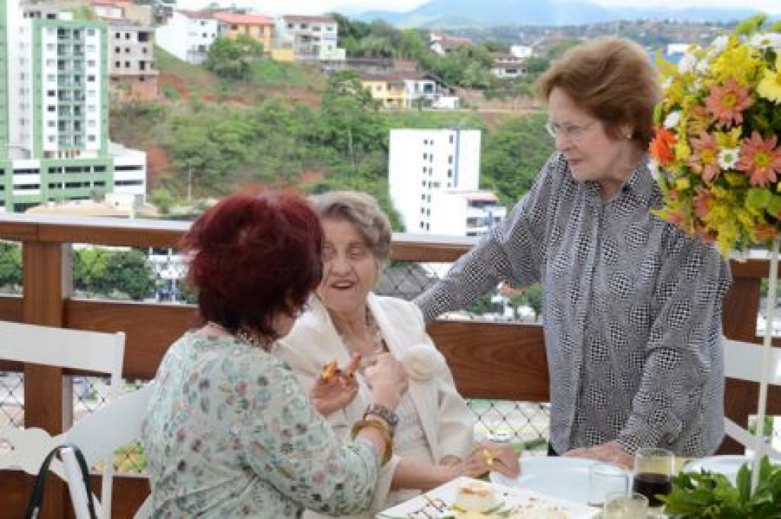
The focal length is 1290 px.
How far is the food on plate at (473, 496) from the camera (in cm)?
205.5
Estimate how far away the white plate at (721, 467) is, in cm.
233.2
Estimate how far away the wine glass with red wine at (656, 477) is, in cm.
207.0
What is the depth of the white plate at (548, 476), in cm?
225.8
